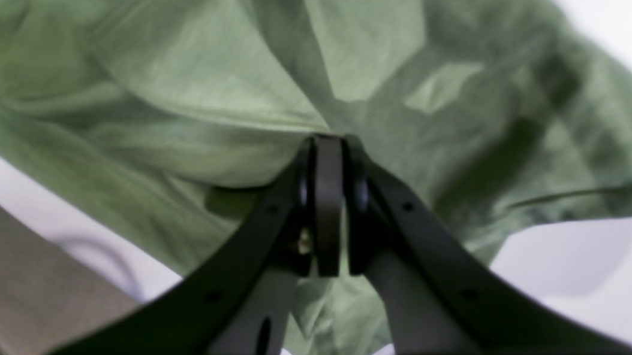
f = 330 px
Farther one, the surface at (623, 0) or the surface at (462, 279)?
the surface at (623, 0)
Farther one, the surface at (430, 257) or the surface at (572, 246)?
the surface at (572, 246)
Farther one, the surface at (427, 320) or the surface at (389, 294)?
the surface at (389, 294)
How distant is the surface at (430, 257) from the surface at (623, 0) (m)? Roughly is fine.
0.14 meters
Distance, the surface at (462, 279) to the surface at (427, 320) (m)? Roughly is fine.
0.01 meters
